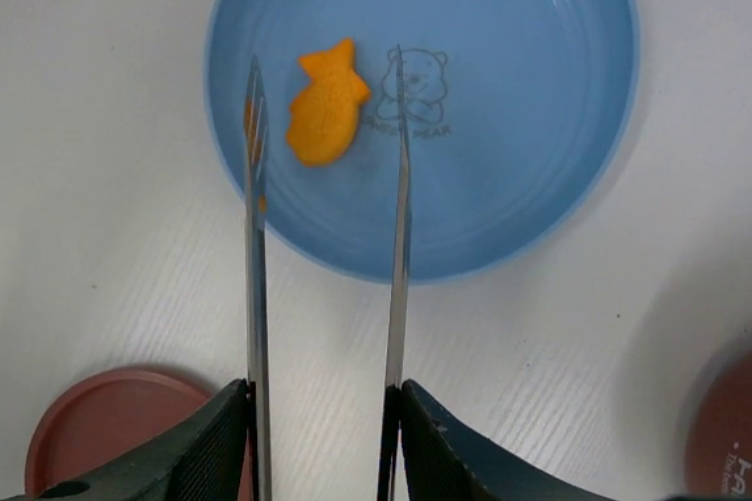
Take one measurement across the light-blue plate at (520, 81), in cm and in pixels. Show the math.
True size ≈ 19.3 cm
Edge pixels: (215, 139), (618, 139)
Size in pixels = 618 − 215 = 403 px
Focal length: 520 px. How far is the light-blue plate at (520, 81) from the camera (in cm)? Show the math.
Depth = focal length × true size ÷ size in pixels = 520 × 19.3 ÷ 403 = 24.9 cm
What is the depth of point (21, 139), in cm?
29.1
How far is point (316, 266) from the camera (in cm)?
27.7
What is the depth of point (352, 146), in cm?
26.5
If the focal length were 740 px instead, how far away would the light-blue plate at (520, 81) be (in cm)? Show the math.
Depth = focal length × true size ÷ size in pixels = 740 × 19.3 ÷ 403 = 35.4 cm
